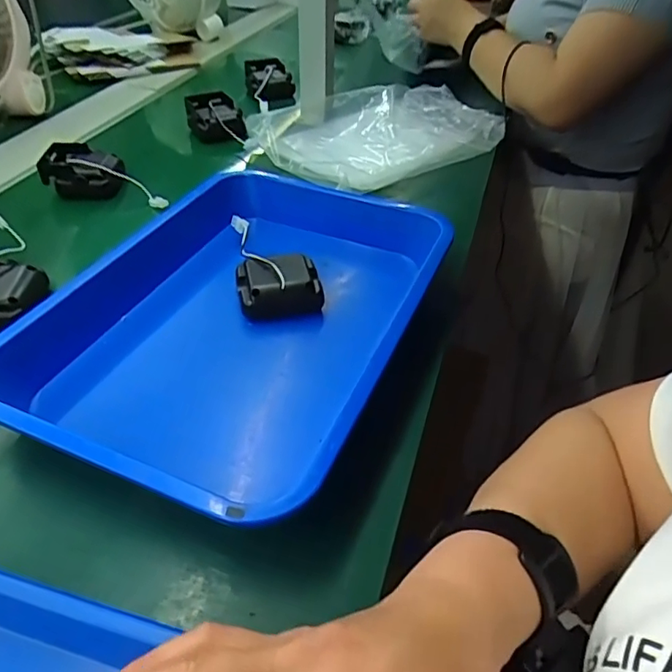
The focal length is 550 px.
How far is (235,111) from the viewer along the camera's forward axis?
789 millimetres

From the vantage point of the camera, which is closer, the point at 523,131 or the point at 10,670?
the point at 10,670

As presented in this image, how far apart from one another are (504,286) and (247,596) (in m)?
0.844

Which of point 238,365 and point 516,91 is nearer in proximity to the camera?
point 238,365

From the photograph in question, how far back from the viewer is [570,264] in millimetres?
998

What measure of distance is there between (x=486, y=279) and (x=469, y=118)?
1.028ft

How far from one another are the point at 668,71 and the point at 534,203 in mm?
260

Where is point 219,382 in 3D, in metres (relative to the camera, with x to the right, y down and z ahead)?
(-0.089, 0.036, 0.420)

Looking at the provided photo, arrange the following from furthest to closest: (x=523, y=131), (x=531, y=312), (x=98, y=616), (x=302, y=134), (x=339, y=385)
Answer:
(x=531, y=312) > (x=523, y=131) > (x=302, y=134) > (x=339, y=385) > (x=98, y=616)

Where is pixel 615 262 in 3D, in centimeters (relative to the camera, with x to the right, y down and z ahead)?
(51.3, -13.6, 100.5)

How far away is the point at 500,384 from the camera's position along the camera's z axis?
45.81 inches

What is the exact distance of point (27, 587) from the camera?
28.7 cm

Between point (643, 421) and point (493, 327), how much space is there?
78.9 centimetres

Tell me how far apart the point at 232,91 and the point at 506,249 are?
67.1 cm

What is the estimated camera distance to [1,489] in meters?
0.365

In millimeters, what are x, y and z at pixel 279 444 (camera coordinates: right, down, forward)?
(-39, 75, 385)

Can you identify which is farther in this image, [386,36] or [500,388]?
[500,388]

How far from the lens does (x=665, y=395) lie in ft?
0.966

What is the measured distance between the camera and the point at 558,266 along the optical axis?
1004mm

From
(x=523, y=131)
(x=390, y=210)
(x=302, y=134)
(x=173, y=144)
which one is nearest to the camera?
(x=390, y=210)

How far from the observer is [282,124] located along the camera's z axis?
0.762 m

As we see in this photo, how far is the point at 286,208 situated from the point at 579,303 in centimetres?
70.8

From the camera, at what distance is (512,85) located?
796mm
